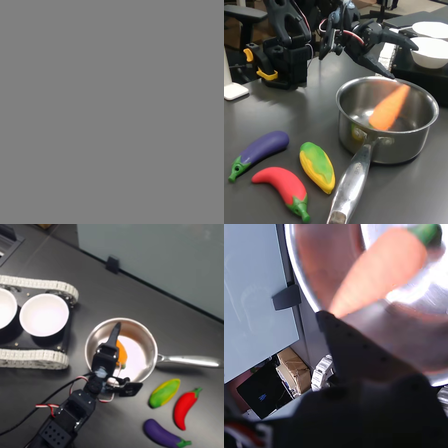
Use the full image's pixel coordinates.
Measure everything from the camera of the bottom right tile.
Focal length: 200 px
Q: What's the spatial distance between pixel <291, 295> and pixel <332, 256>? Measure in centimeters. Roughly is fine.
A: 27 cm
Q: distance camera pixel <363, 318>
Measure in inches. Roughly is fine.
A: 9 in
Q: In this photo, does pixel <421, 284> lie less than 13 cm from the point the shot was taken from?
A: No
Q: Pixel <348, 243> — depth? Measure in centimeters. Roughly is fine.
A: 23 cm
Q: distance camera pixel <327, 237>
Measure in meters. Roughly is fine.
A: 0.22 m
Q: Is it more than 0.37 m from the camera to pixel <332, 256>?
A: No
